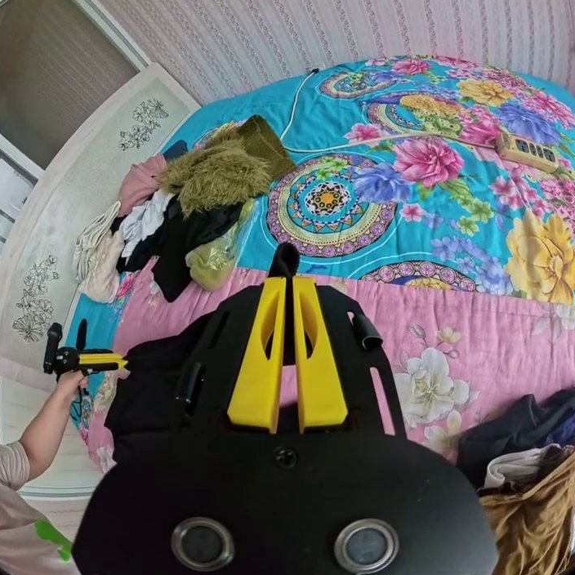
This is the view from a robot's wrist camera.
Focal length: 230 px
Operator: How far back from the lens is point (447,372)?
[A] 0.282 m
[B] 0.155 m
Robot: [A] 0.282 m
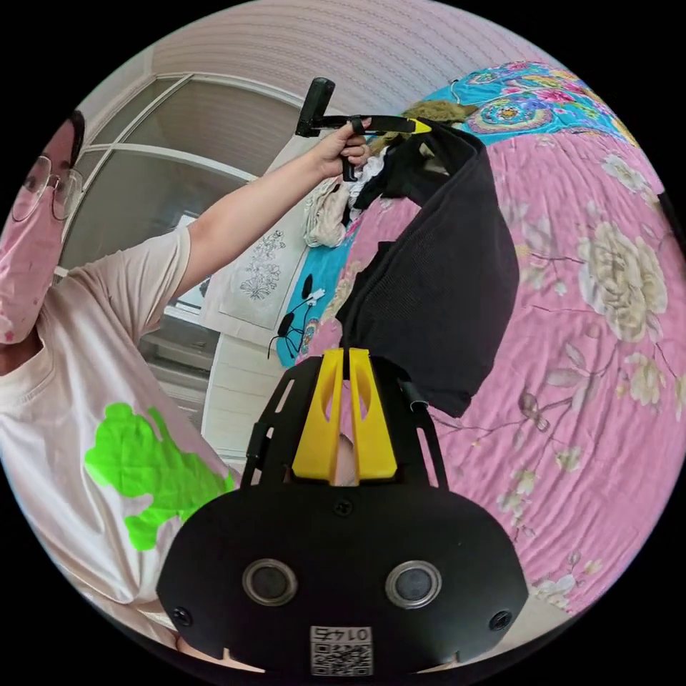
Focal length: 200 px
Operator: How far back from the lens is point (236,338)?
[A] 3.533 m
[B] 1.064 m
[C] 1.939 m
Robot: [B] 1.064 m
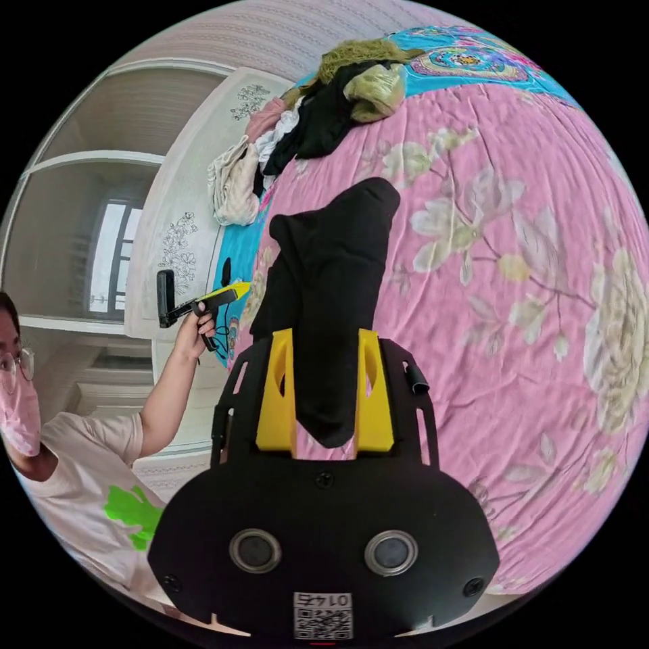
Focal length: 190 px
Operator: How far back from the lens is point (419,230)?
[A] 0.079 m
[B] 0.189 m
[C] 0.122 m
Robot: [B] 0.189 m
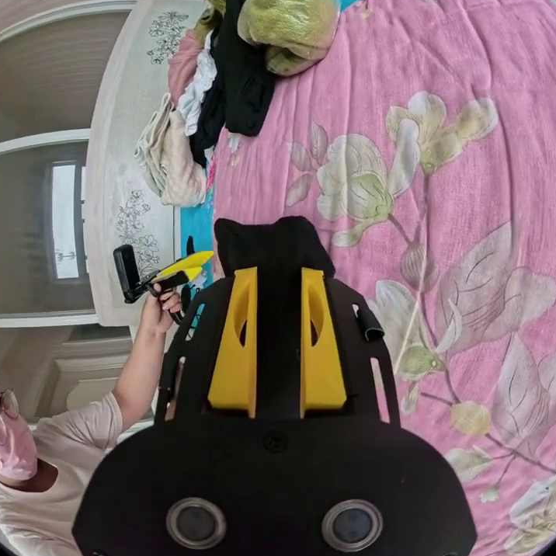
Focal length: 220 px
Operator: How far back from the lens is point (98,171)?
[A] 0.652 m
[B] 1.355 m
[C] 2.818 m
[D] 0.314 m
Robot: [A] 0.652 m
